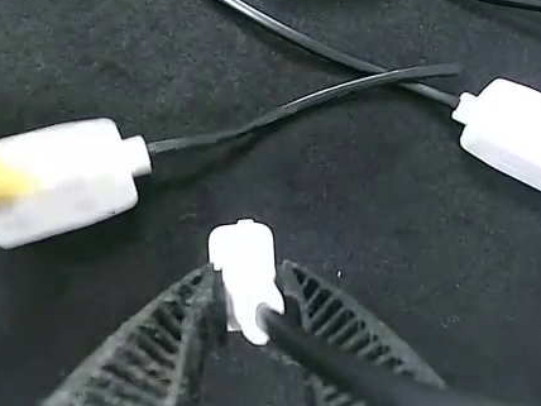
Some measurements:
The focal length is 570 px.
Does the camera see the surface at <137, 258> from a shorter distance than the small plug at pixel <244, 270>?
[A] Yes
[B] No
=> [B]
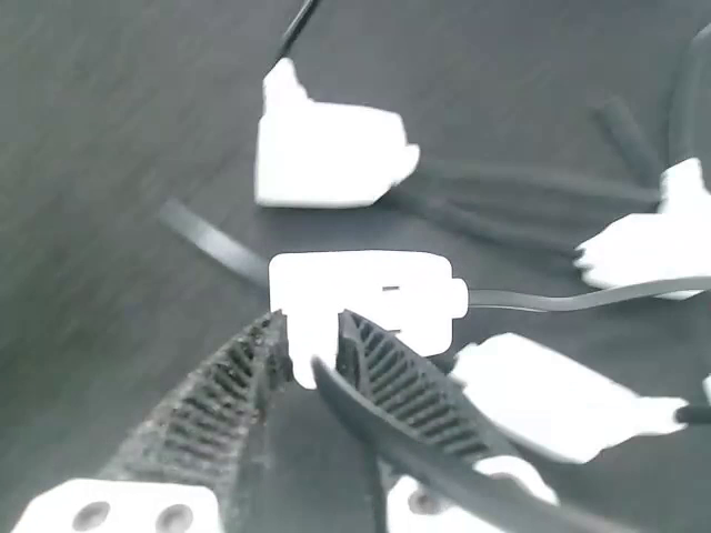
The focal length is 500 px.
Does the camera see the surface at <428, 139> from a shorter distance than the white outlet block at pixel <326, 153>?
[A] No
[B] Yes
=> [A]
